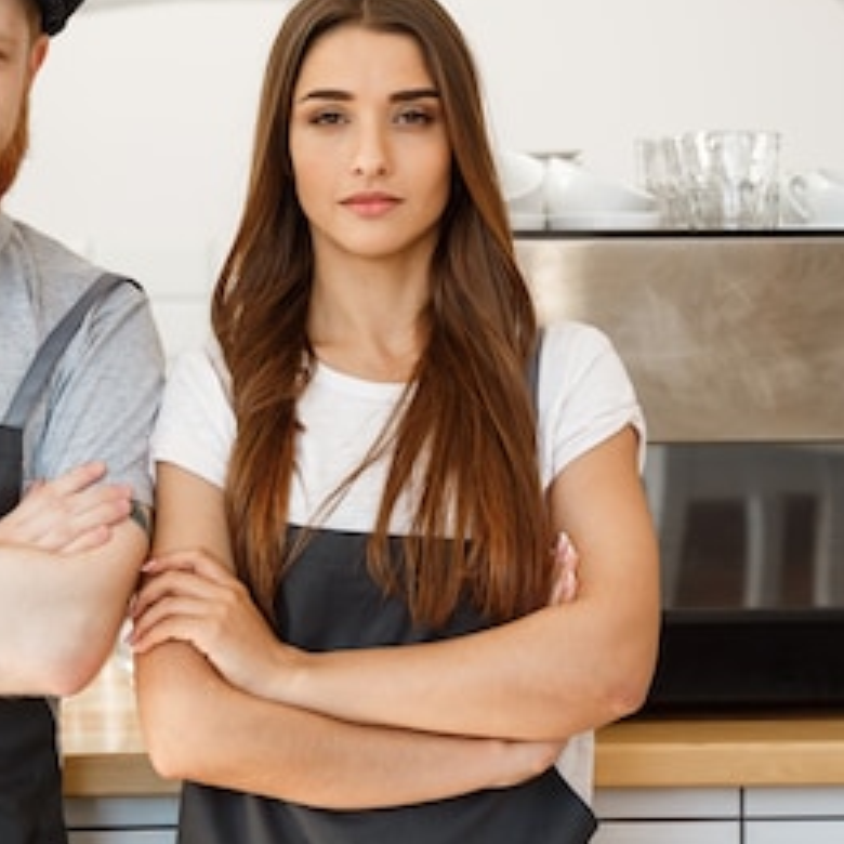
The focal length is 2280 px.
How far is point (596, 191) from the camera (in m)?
2.393
